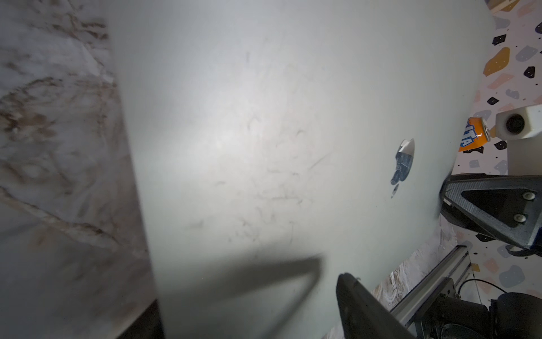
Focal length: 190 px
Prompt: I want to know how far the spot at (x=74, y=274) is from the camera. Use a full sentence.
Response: The estimated depth of the spot at (x=74, y=274) from the camera is 5 inches.

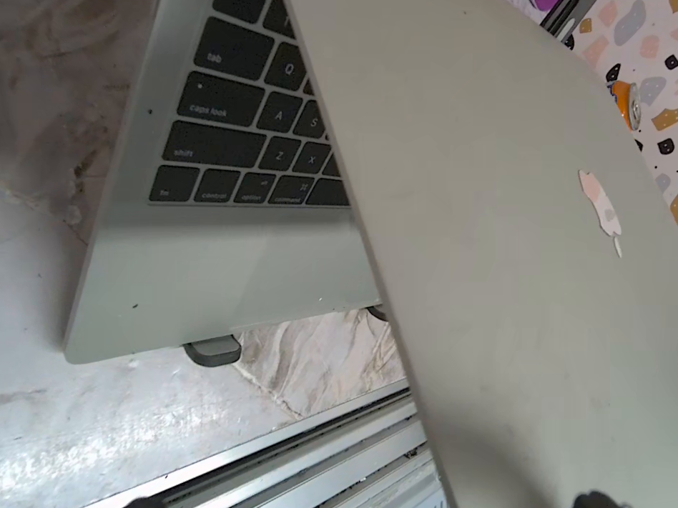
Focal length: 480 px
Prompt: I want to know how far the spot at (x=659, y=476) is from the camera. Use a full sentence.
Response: The estimated depth of the spot at (x=659, y=476) from the camera is 6 inches.

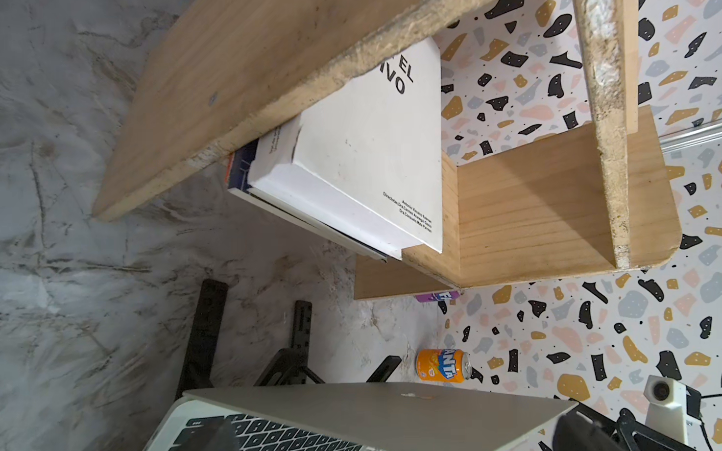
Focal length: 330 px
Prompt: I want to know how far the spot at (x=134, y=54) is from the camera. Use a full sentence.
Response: The estimated depth of the spot at (x=134, y=54) from the camera is 16 inches.

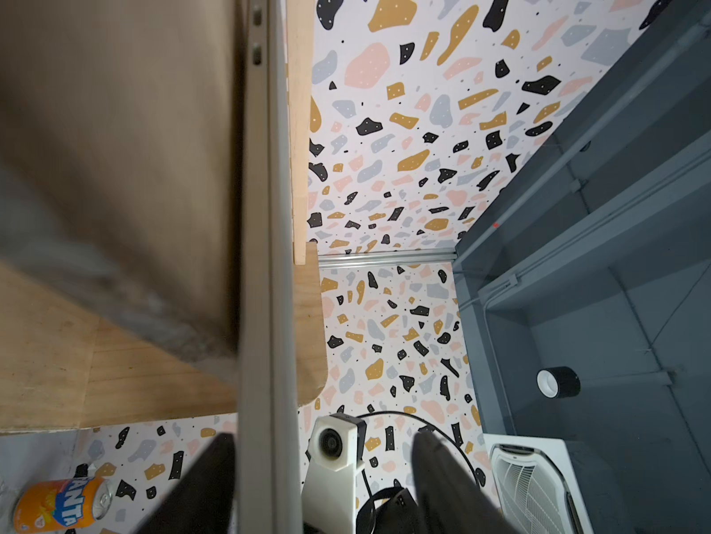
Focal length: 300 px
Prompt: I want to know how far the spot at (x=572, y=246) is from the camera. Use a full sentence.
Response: The estimated depth of the spot at (x=572, y=246) from the camera is 82 inches.

